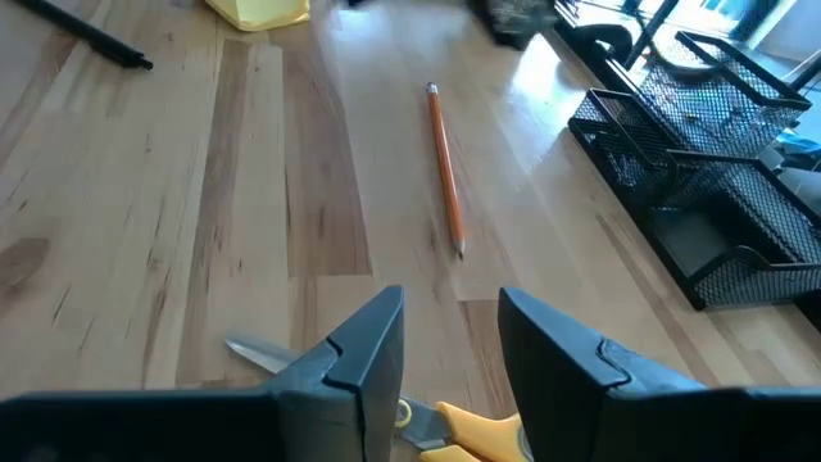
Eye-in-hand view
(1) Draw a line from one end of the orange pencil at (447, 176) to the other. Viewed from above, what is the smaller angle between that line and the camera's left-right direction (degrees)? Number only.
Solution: 86
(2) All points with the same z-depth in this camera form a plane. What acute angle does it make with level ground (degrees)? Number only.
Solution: 44
